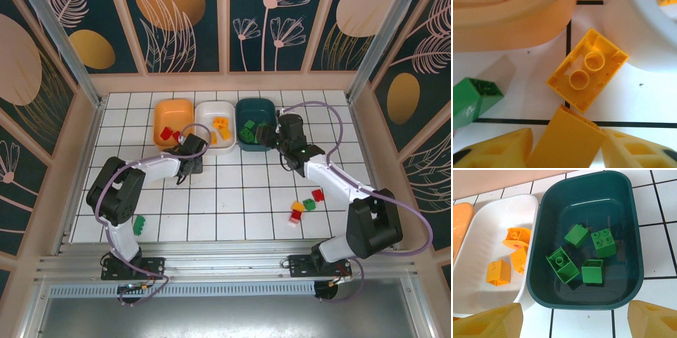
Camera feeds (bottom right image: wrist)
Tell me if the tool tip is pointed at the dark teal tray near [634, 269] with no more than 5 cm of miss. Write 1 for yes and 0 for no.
0
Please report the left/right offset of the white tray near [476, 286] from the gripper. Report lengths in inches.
left by 7.8 in
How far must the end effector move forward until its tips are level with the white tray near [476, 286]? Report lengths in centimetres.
approx. 19.8 cm
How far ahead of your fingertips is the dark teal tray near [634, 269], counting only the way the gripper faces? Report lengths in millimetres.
approx. 126 mm
